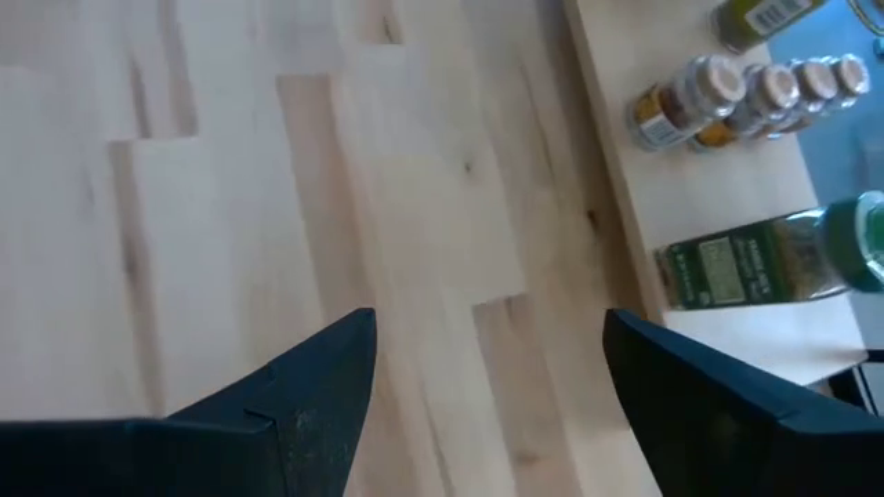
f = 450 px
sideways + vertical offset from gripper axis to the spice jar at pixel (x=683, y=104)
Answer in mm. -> Move 128mm right and 44mm up.
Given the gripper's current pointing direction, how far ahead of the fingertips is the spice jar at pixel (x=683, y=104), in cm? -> The spice jar at pixel (x=683, y=104) is 18.2cm ahead.
